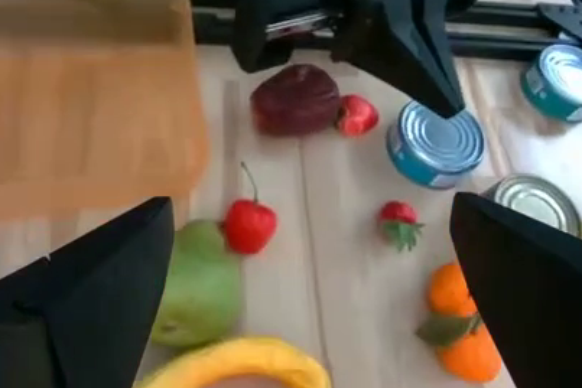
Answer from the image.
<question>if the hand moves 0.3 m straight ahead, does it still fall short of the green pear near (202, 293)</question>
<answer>no</answer>
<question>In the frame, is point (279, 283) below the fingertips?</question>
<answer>yes</answer>
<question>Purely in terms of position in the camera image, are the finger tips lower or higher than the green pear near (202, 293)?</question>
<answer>higher</answer>
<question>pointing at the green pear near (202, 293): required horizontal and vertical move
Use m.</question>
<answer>left 0.059, then down 0.136</answer>
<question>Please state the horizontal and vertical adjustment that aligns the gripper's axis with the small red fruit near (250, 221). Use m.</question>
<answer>left 0.034, then down 0.128</answer>
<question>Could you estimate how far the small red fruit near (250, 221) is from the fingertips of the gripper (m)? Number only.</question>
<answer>0.258</answer>
